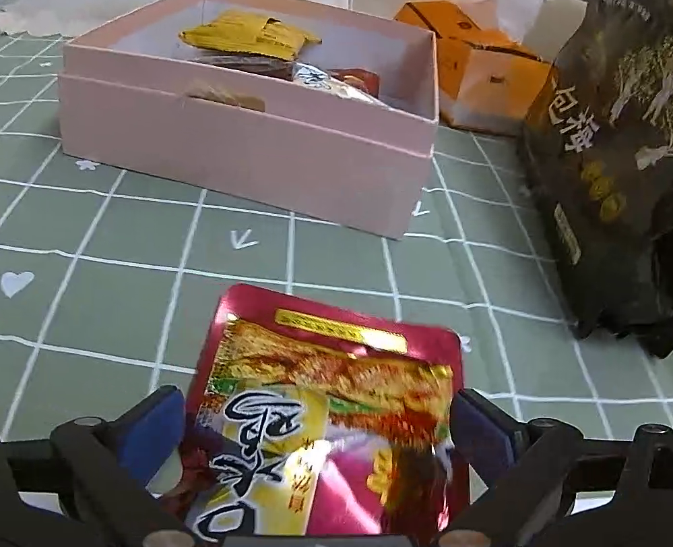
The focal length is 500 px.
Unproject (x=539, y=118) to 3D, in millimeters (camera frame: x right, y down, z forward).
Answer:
(148, -112, 331)

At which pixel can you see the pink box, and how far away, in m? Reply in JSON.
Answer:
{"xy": [242, 146], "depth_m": 0.233}

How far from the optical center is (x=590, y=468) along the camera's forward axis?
0.08 m

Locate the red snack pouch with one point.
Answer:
(331, 413)

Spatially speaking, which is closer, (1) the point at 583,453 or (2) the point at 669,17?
(1) the point at 583,453

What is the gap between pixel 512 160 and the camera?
0.36 m

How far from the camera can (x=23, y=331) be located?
0.16 metres

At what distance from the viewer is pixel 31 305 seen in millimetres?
172

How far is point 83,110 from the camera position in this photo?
0.756 ft

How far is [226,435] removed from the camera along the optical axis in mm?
125

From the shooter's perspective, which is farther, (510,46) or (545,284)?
(510,46)

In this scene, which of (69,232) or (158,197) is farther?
(158,197)

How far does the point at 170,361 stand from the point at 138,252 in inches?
2.40

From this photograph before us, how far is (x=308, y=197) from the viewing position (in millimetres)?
245

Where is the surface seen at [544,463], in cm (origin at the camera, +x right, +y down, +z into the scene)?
(3.6, 3.2, 7.6)

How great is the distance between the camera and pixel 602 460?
77 mm

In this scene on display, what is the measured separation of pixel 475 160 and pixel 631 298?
0.17m

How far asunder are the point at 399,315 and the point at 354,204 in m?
0.06

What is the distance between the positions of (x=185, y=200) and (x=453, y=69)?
23.9 cm
